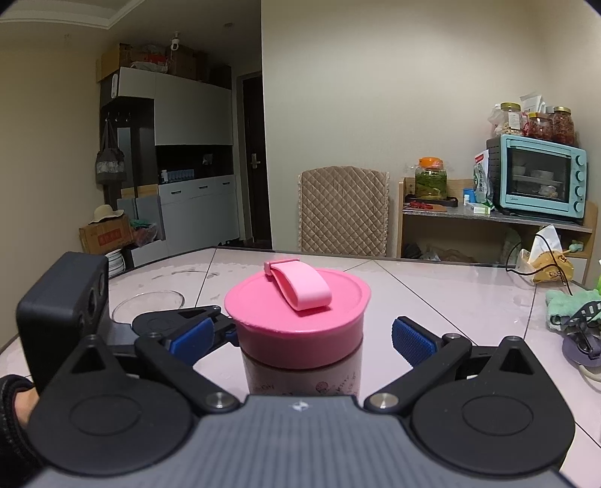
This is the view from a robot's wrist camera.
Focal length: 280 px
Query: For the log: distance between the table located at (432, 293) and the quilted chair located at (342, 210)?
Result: Taking depth into account, the table located at (432, 293) and the quilted chair located at (342, 210) are 32.8 inches apart.
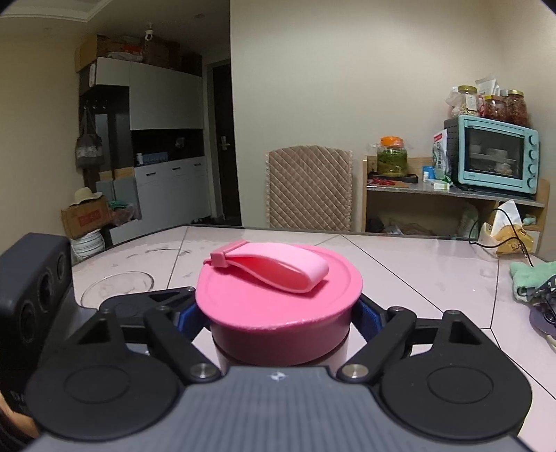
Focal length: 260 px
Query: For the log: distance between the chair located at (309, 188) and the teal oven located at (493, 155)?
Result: Taking depth into account, the chair located at (309, 188) and the teal oven located at (493, 155) are 34.5 inches apart.
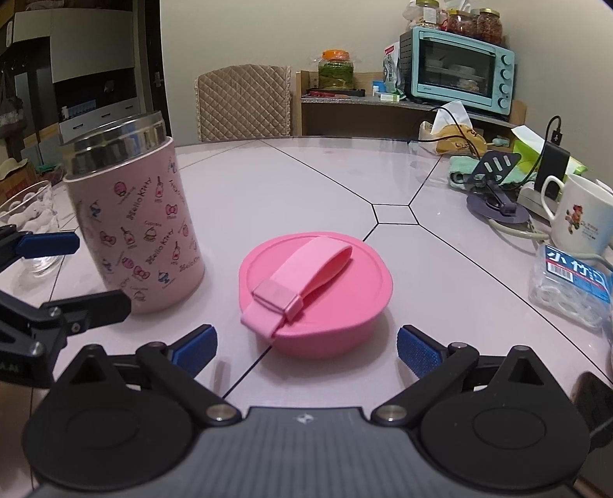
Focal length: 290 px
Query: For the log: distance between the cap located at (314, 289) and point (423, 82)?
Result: Taking depth into account, the cap located at (314, 289) and point (423, 82) are 41.4 inches apart.
